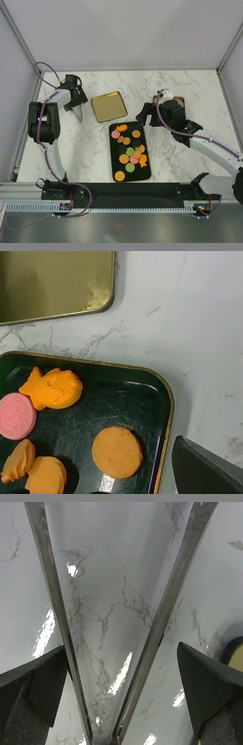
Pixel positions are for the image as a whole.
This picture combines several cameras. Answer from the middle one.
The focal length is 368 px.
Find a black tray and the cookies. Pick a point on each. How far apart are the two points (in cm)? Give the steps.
Black tray: at (141, 397), depth ~ 30.4 cm
Cookies: at (115, 451), depth ~ 29.9 cm
Difference across the image ~ 4.9 cm
Depth difference = 30.4 - 29.9 = 0.5 cm
Straight-line distance = sqrt(difference across the image**2 + depth difference**2) = sqrt(4.9**2 + 0.5**2) = 4.9 cm
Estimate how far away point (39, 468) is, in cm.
31.7
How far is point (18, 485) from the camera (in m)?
0.342
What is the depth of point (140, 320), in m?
0.319
